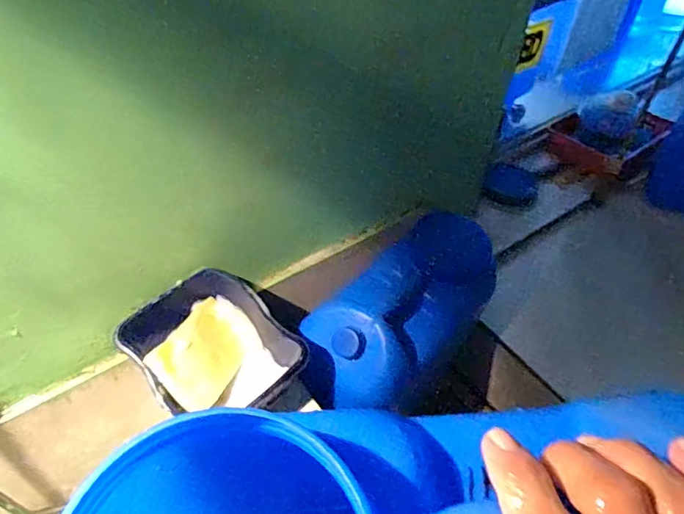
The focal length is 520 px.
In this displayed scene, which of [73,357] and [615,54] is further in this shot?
[615,54]

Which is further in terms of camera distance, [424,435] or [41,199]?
[41,199]

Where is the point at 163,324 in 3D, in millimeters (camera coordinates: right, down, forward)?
(-234, 88, 685)

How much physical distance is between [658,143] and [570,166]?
19.8cm

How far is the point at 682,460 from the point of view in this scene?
18.5cm

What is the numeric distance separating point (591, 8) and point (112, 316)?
112.7cm

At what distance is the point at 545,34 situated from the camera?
108.8cm

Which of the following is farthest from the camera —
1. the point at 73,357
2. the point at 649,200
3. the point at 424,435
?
the point at 649,200

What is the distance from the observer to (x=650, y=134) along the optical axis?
119.1 cm

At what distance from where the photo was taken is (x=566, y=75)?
4.120 feet

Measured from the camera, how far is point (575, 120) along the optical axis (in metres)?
1.32

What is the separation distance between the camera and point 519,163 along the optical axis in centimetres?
135.2

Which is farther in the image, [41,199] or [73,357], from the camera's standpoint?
[73,357]

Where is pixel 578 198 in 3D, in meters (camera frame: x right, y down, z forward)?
(0.545, -0.134, 1.203)

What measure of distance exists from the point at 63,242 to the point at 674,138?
1.20m

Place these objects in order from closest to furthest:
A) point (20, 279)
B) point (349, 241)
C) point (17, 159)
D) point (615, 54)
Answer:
point (17, 159) → point (20, 279) → point (349, 241) → point (615, 54)

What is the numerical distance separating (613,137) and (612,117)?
51 mm

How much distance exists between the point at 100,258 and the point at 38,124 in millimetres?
171

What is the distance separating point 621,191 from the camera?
1218 millimetres

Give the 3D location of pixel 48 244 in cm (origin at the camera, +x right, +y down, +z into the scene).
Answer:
(-32.6, -1.3, 58.1)

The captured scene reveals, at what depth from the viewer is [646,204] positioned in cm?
118.4

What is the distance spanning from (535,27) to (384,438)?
1.06 metres

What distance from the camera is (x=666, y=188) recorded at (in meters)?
1.17
